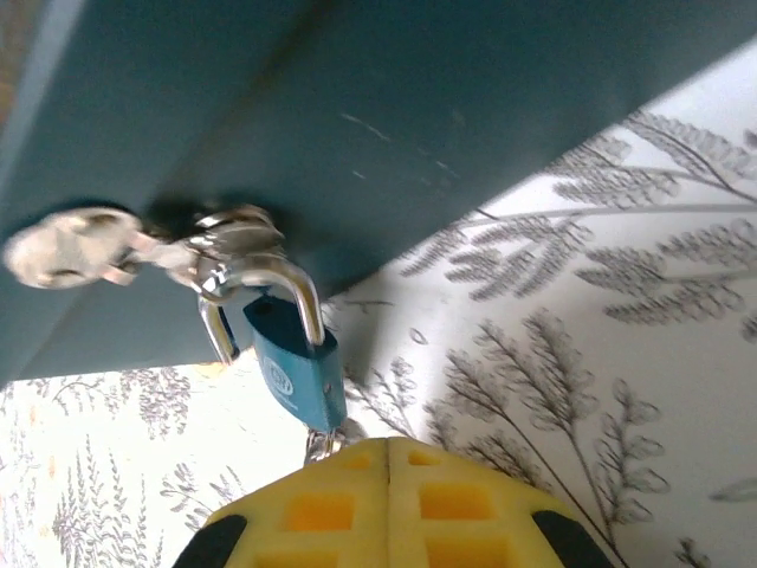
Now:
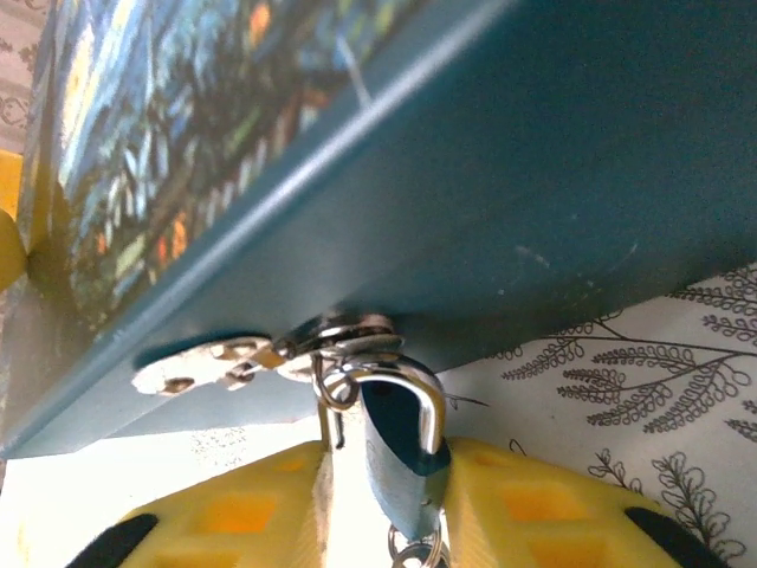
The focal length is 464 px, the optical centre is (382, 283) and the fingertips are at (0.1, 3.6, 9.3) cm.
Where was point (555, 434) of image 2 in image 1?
[447, 316]
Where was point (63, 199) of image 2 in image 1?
out of view
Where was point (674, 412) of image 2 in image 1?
[538, 275]
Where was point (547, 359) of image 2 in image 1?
[436, 250]
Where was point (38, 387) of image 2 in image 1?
out of view
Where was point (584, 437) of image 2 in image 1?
[470, 313]
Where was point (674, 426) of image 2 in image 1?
[539, 287]
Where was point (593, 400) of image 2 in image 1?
[475, 279]
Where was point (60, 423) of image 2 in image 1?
out of view
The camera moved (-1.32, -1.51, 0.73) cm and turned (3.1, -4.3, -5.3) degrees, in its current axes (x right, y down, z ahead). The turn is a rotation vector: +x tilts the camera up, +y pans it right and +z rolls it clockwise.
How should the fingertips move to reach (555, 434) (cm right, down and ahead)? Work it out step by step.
In image 1: (447, 316)
Lens distortion: small
Corrected for the turn = (447, 316) rotated by (-3.1, 4.3, 5.3) degrees = (479, 350)
Parallax in y = 350 - 434 = -84 px
Pixels from centre = 350 - 283 = 67 px
Depth = (focal length * move down - pixels from centre * move ahead) / parallax = (464 * (-1.51) - 67 * 0.73) / (-84) = (-700.64 - 48.91) / (-84) = -749.55 / (-84) = 8.9 cm
Right of the camera = (x - centre x) * depth / focal length = (555 - 382) * 8.9 / 464 = 3.3 cm
Down from the camera = (y - centre y) * depth / focal length = (434 - 283) * 8.9 / 464 = 2.9 cm
From the fingertips = (right, down, depth) - fingertips = (3.3, 2.9, 8.9) - (0.1, 3.6, 9.3) = (3.2, -0.7, -0.4) cm
Between the fingers? maybe
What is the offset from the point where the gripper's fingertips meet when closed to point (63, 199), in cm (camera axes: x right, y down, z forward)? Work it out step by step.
In image 1: out of view, so can't triangulate
Depth by eye ≈ 8.7 cm
Right of the camera = (x - centre x) * depth / focal length = (63 - 382) * 8.7 / 464 = -6.0 cm
Down from the camera = (y - centre y) * depth / focal length = (199 - 283) * 8.7 / 464 = -1.6 cm
From the fingertips = (right, down, depth) - fingertips = (-6.0, -1.6, 8.7) - (0.1, 3.6, 9.3) = (-6.1, -5.2, -0.6) cm
Between the fingers? no
